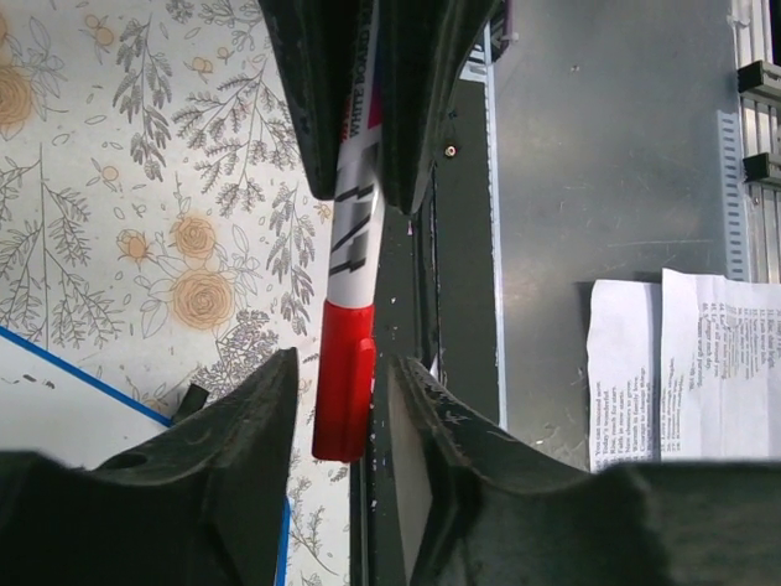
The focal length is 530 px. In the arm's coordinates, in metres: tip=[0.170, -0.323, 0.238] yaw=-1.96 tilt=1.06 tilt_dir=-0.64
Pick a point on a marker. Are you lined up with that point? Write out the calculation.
Marker: pixel (348, 346)
Going straight down, the gripper lands at: (205, 370)
Error right in the picture: about -0.014 m (measured in the arm's xy plane; from this camera angle, the point appears right of the landing spot)
Error up in the picture: about 0.004 m
Picture right, in the arm's axes = (cos(yaw), sin(yaw)) = (cos(-1.96), sin(-1.96)) = (-0.379, -0.925)
Picture up, in the arm's axes = (-sin(yaw), cos(yaw)) = (0.925, -0.379)
Move = error right * picture right + error up * picture up = -0.014 * (-0.379, -0.925) + 0.004 * (0.925, -0.379) = (0.009, 0.011) m
Goal = tip + move = (0.170, -0.323) + (0.009, 0.011) = (0.179, -0.312) m
Length of the move = sqrt(0.009^2 + 0.011^2) = 0.014 m
Lined up (within 0.02 m)? 0.014 < 0.02, so yes
